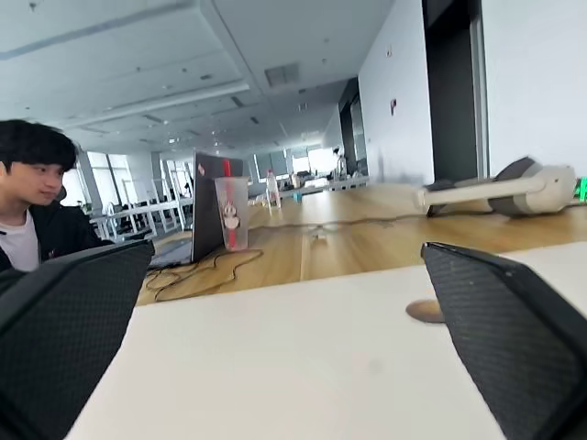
Let me know whether the cup is farther from the camera than 200 centimeters. Reply YES or NO. Answer "missing" if you can't see it.
Answer:
NO
Which is the far one, the spot at (391, 253) or the laptop? Tell me briefly. Answer "missing" if you can't see it.
Answer:
My answer is the laptop.
How far from the camera would you say the spot at (271, 280) is, in cm? Tell me briefly.
Answer:
43 centimeters or so.
the camera and the spot at (505, 222) less than 20 centimeters apart? Reply YES or NO.
Answer:
NO
